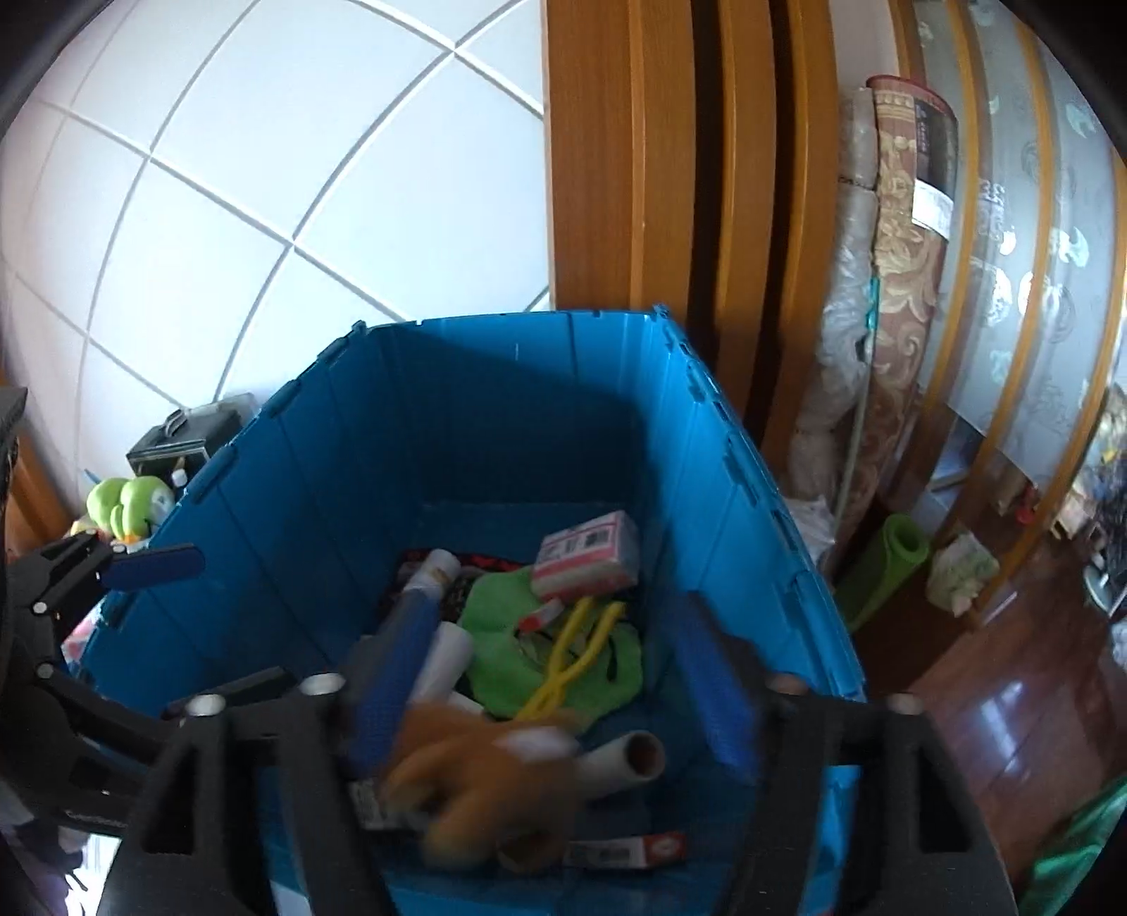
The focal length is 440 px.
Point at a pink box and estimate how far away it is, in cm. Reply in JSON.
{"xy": [589, 554], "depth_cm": 46.0}
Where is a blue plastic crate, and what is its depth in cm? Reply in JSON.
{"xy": [494, 395], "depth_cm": 55.2}
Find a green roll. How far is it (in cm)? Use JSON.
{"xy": [888, 564], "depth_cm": 77.3}
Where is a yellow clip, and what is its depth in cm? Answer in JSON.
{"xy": [558, 676], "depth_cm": 38.3}
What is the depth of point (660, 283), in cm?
53.8
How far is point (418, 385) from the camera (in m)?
0.54
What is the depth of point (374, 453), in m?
0.49
